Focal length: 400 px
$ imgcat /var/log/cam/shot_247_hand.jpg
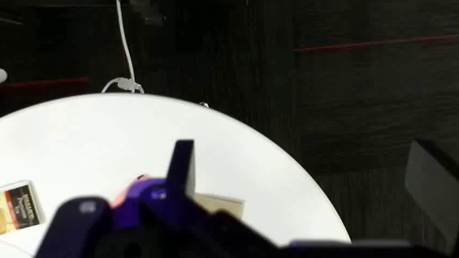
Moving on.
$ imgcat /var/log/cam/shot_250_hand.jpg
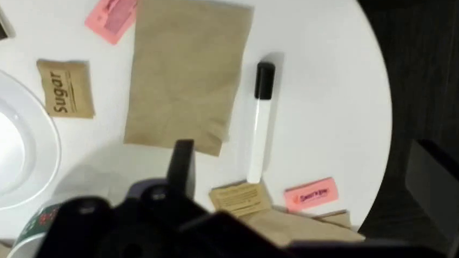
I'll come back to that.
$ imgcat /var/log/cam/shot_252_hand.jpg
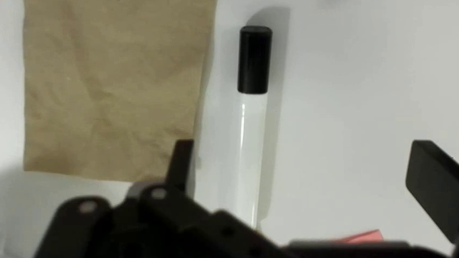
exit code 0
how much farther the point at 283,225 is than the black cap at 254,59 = 3 in
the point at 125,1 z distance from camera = 8 in
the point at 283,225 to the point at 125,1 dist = 7 in
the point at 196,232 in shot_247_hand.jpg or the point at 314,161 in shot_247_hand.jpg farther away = The point at 314,161 in shot_247_hand.jpg
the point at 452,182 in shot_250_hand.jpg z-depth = 5 in
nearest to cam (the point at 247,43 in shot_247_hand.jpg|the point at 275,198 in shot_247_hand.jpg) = The point at 275,198 in shot_247_hand.jpg
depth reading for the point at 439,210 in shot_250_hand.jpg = 5 in
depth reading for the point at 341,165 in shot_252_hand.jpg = 10 in
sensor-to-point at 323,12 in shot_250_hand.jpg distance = 15 in
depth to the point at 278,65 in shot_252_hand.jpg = 9 in
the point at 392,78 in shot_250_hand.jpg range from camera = 47 in
